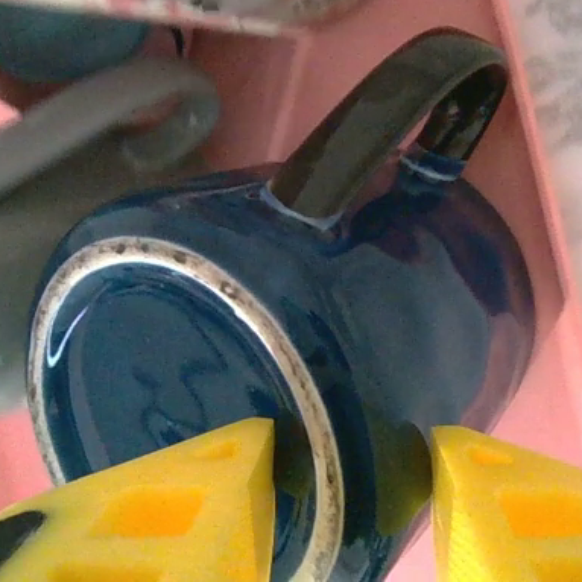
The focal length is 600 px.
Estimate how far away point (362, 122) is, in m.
0.092
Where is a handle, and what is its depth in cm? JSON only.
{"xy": [450, 73], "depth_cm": 10.0}
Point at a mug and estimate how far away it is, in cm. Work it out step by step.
Position in the image: (339, 294)
Edges: (227, 173), (419, 526)
Span in the image = sqrt((419 - 227)**2 + (526 - 173)**2) = 402 px
Physical span ~ 6.5 cm
Depth = focal length * physical span / span in the image = 600 * 6.5 / 402 = 9.7 cm
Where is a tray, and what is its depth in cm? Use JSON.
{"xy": [281, 81], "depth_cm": 17.6}
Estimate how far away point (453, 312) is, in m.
0.108
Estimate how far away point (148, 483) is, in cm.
7.0
